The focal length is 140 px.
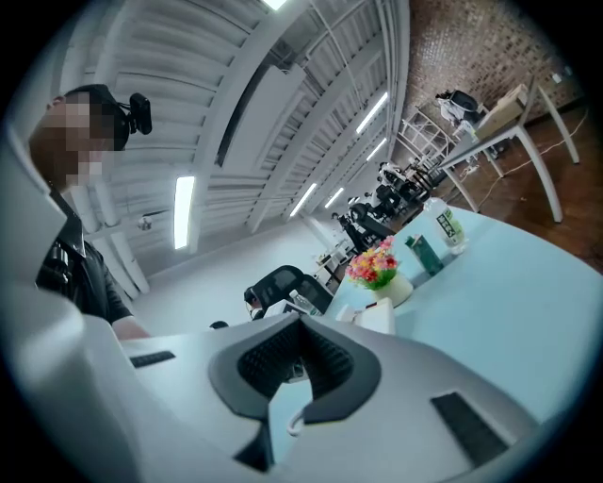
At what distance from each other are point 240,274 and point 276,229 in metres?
1.921

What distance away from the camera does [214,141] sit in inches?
52.53

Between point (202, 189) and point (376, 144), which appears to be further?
point (376, 144)

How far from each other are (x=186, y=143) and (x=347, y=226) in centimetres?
259.9

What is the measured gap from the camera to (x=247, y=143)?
164.6cm

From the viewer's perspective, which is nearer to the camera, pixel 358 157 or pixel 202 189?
pixel 202 189

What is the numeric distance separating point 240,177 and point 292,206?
217.1cm

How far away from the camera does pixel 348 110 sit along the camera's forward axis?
9.010 ft

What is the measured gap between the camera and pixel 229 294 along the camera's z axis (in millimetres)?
2588

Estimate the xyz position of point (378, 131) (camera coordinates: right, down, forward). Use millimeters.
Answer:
(2433, -3484, 3577)

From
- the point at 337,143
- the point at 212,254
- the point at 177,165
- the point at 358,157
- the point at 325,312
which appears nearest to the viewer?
the point at 325,312

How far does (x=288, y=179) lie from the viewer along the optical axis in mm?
3687

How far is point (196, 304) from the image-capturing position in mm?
2130

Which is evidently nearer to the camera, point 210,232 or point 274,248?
point 210,232

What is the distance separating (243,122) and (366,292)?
2069 millimetres

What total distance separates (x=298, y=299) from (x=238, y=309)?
2.545 meters

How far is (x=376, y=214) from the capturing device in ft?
15.244

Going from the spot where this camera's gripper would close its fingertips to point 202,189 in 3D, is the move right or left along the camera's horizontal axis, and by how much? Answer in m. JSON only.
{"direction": "left", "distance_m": 1.430}

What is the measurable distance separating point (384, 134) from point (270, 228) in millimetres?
4982

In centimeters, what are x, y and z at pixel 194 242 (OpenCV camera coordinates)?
(-210.7, 4.6, 240.6)

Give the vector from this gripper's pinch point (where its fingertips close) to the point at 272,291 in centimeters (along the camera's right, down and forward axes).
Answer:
(-14.6, 21.5, 60.4)

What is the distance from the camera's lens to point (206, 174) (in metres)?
1.615

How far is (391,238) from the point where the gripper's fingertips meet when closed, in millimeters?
367

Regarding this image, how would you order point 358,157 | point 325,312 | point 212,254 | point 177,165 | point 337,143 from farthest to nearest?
point 358,157 > point 337,143 > point 212,254 > point 177,165 > point 325,312

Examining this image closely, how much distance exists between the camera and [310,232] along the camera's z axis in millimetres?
5204

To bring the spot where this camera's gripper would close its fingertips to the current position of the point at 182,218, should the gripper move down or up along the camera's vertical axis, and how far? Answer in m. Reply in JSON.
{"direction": "up", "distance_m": 0.327}

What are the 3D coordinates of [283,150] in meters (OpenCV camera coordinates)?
(-0.395, -1.875, 2.663)
